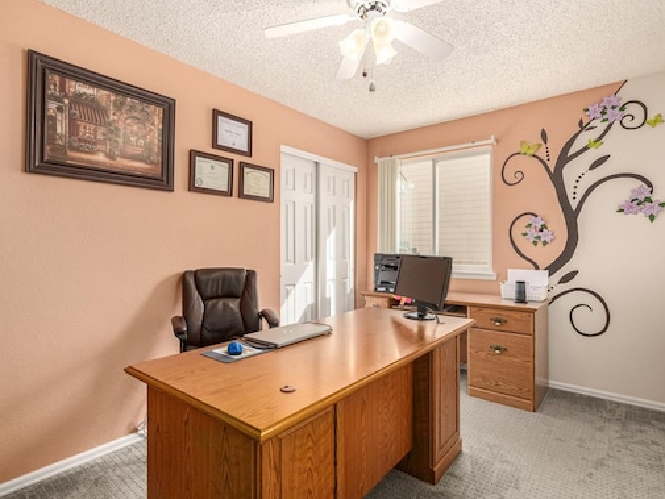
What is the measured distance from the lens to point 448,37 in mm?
2352

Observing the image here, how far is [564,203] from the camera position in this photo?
130 inches

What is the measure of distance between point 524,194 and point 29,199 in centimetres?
383

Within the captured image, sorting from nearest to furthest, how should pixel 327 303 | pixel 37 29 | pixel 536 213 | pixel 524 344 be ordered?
pixel 37 29 < pixel 524 344 < pixel 536 213 < pixel 327 303

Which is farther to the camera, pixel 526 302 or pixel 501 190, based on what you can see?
pixel 501 190

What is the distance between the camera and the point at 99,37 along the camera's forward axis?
2.23 metres

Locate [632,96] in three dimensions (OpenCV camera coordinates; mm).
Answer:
(2426, -1239, 3000)

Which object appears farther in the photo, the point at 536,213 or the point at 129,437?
the point at 536,213

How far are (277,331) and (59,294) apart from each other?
1.30m

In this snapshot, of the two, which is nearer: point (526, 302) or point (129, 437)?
point (129, 437)

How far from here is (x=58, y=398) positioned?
81.9 inches

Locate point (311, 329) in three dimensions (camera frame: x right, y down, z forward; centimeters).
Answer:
(-11, 42, 195)

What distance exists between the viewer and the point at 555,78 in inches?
117

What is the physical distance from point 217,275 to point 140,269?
0.52m

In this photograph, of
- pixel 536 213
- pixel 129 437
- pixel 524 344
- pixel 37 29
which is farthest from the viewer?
pixel 536 213

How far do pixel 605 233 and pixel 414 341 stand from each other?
2.37 meters

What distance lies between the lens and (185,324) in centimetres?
232

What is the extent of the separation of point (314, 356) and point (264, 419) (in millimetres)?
584

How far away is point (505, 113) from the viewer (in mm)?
3624

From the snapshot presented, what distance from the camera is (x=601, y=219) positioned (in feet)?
10.3

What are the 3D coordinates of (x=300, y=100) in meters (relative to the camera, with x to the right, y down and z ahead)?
(-0.30, -1.39, 3.39)

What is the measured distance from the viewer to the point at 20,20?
192 centimetres

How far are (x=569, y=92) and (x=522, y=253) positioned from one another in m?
1.47
